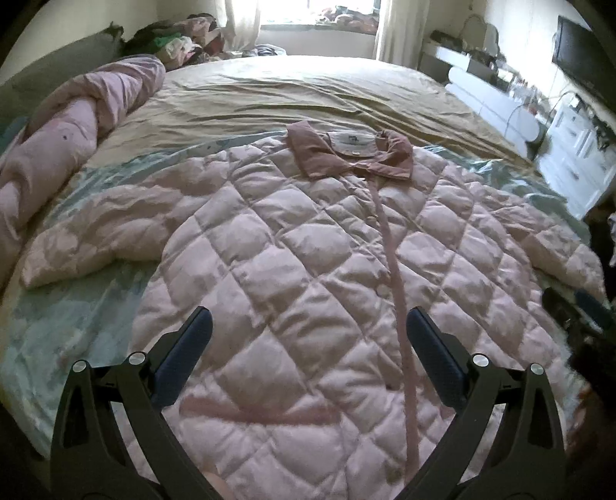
What is the depth value of the quilted pink jacket at (308, 250)? (in inches) Round it. Answer in JSON. Answer: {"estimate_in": 10}
distance from camera to the spot at pixel (228, 202)? (in inches) Round it. Answer in JSON. Answer: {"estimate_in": 12}
In terms of distance from the camera, by what margin does the spot at pixel (246, 66) exceed the spot at pixel (497, 317)? (in inches) Round it. Answer in JSON. Answer: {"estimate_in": 30}
Can you tell how far the spot at pixel (404, 120) is from the camera? (in inches) Round it. Answer in JSON. Answer: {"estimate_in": 21}
Depth check: which is nearer the camera, the spot at pixel (404, 263) or the bed at (308, 89)? Answer in JSON. Answer: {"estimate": "spot at pixel (404, 263)"}
How far away does the spot at pixel (349, 233) sit from the point where this was shot? (in inches) Round it. Answer in JSON. Answer: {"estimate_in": 11}
What is the distance between the camera and the spot at pixel (496, 219)? (in inches) Round it. Answer in JSON. Answer: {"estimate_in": 12}
In three-dimensional space, how far apart are the quilted pink jacket at (308, 250) and the bed at (308, 89)? (in inches) Round it. Answer in JSON. Answer: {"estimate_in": 26}
